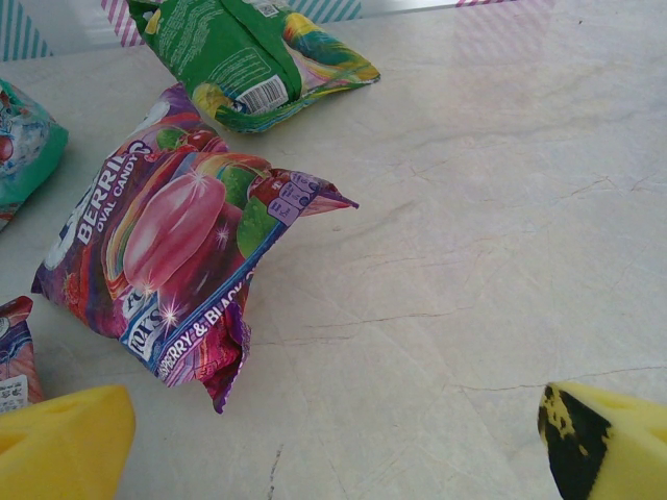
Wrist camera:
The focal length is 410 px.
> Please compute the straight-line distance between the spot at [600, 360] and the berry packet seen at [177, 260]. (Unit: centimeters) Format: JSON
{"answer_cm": 16.5}
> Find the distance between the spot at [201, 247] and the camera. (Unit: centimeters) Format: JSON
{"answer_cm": 14.9}
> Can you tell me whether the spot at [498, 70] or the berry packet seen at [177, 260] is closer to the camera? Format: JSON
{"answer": "berry packet seen at [177, 260]"}
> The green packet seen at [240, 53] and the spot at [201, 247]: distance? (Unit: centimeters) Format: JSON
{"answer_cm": 16.6}
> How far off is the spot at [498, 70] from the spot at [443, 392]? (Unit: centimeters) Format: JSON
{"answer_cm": 24.1}
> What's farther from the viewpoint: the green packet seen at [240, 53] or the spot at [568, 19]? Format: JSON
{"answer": "spot at [568, 19]"}
